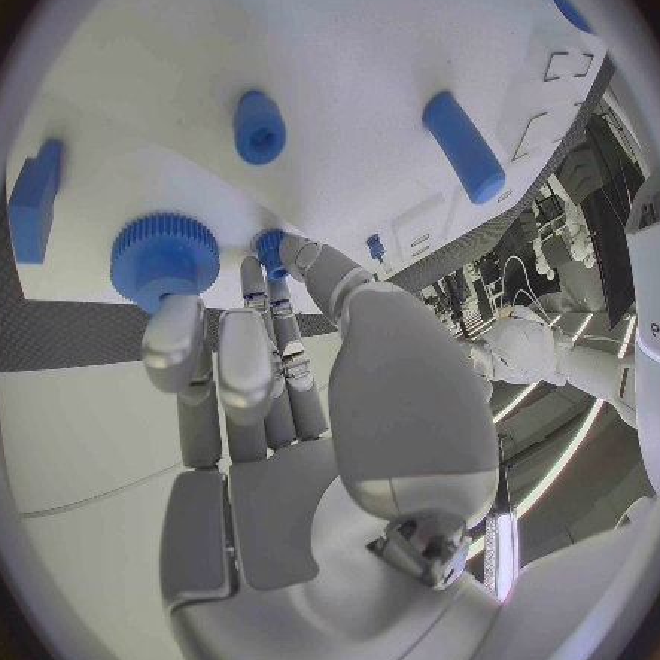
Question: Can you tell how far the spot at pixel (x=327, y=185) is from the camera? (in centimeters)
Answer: It's about 9.5 centimeters away.

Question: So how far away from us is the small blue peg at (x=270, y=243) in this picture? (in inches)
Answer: Roughly 4.7 inches.

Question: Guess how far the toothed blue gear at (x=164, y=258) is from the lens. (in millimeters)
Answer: 74 millimeters or so.

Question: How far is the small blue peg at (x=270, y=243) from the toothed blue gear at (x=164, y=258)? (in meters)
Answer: I'd say 0.063 meters.

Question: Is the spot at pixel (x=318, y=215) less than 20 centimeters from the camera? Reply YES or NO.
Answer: YES.

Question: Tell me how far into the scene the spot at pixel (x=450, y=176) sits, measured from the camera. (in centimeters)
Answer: 12.5 centimeters, roughly.

